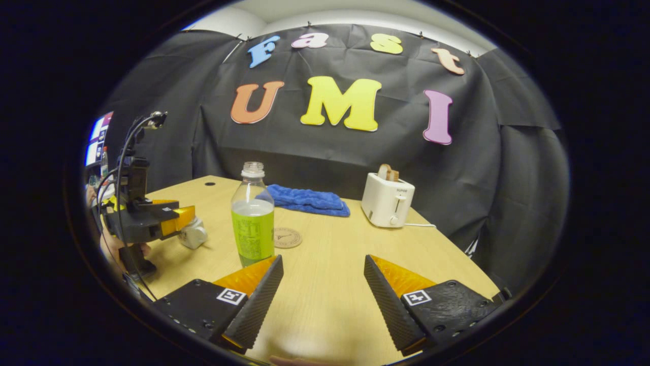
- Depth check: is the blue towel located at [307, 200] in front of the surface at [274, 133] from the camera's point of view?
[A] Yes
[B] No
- A
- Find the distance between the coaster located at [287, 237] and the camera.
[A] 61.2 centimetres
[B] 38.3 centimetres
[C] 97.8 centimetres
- B
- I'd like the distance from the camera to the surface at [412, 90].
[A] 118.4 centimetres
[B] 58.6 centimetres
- B
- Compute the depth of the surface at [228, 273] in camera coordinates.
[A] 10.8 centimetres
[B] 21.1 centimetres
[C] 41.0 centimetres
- B
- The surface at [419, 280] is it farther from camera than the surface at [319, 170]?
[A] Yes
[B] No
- B
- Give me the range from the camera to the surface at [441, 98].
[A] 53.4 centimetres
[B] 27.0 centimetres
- A
